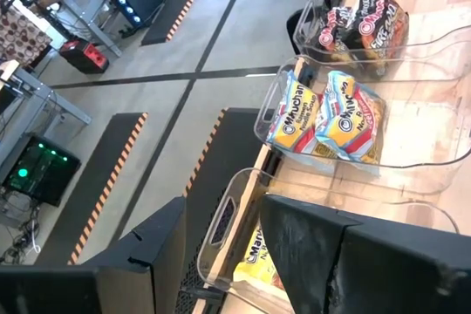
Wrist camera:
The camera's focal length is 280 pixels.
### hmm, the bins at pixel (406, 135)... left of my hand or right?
right

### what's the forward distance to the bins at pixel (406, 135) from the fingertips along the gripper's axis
0.307 meters

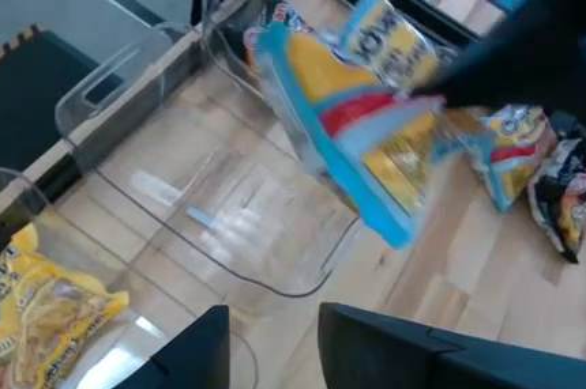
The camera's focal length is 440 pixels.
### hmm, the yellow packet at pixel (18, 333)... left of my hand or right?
left

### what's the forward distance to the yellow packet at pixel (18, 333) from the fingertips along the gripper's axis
0.191 meters

